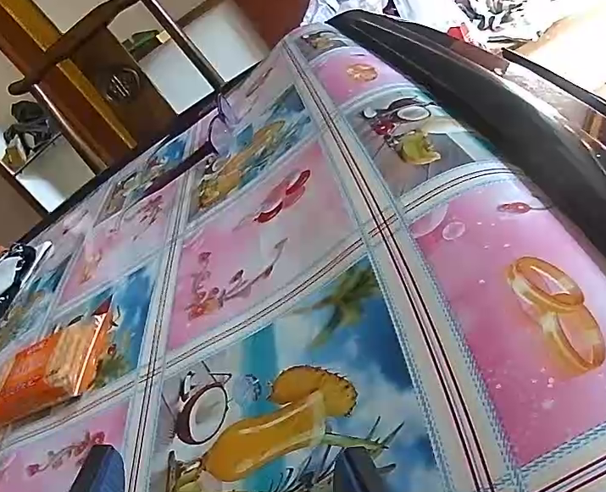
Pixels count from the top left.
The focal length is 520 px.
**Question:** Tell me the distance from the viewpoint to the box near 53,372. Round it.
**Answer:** 12 inches

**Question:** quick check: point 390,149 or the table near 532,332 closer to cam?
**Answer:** the table near 532,332

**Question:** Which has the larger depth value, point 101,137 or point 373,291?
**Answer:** point 101,137

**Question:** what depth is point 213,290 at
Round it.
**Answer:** 12 inches

